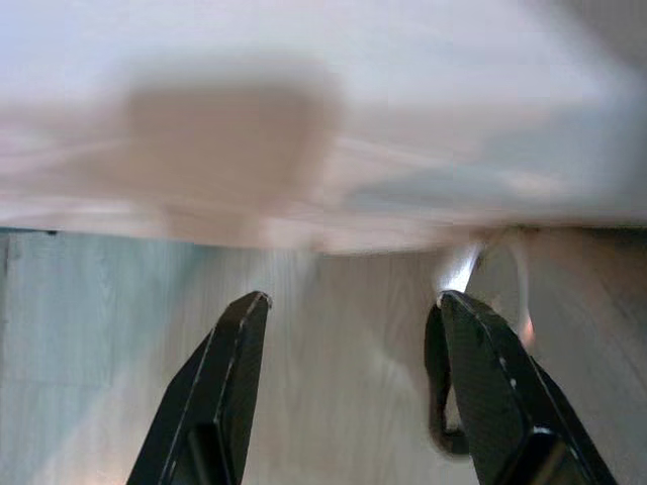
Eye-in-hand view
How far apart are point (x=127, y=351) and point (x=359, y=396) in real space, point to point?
about 308mm
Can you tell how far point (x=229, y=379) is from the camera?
about 75mm
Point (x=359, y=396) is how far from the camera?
about 512mm
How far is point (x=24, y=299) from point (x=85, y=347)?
about 109mm
